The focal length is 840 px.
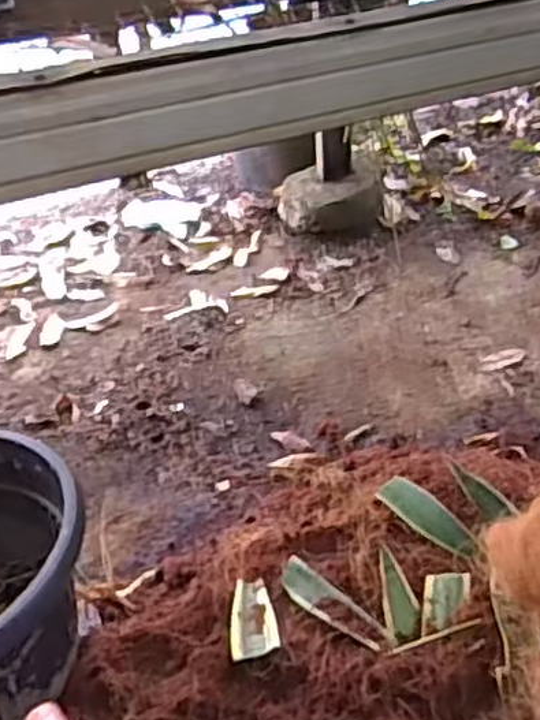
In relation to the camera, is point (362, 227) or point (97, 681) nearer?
point (97, 681)

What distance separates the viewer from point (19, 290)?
1734mm

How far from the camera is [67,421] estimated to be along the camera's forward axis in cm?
141.3

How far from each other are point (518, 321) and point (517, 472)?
1.324ft

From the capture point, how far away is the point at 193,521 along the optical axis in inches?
47.59

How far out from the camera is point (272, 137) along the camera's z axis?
683 mm

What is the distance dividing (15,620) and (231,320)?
806mm

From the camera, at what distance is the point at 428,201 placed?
1842 mm

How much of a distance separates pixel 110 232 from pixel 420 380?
0.838m

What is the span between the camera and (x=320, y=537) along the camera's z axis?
107.8 centimetres

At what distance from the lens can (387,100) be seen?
2.312ft

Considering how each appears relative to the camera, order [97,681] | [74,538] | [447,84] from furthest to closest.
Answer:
[97,681], [74,538], [447,84]

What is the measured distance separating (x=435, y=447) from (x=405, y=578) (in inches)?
10.64

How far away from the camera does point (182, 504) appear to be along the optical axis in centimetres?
123.4

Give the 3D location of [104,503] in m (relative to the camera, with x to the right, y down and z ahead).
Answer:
(-0.230, 0.199, 1.241)

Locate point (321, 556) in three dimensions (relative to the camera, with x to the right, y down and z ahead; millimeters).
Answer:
(66, 239, 1052)

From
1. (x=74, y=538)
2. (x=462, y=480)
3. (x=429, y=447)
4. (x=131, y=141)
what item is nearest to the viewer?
(x=131, y=141)

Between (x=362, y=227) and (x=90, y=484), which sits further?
(x=362, y=227)

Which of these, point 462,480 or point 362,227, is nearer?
point 462,480

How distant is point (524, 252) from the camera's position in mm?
1681

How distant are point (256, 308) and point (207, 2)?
0.855 m

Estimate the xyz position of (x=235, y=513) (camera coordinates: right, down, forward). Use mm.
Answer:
(-44, 211, 1205)

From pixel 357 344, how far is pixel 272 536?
1.554 ft
